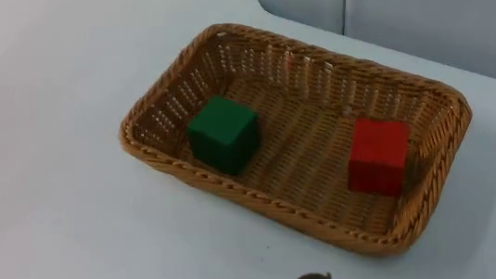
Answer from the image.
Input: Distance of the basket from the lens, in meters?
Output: 0.46 m.
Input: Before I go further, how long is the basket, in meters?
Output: 0.29 m.
